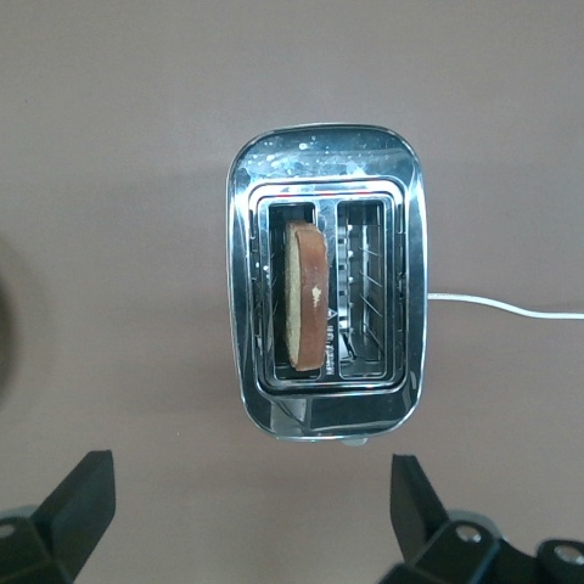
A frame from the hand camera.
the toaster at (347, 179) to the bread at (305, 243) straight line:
7.0cm
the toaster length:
24.6cm
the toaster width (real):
15.3cm
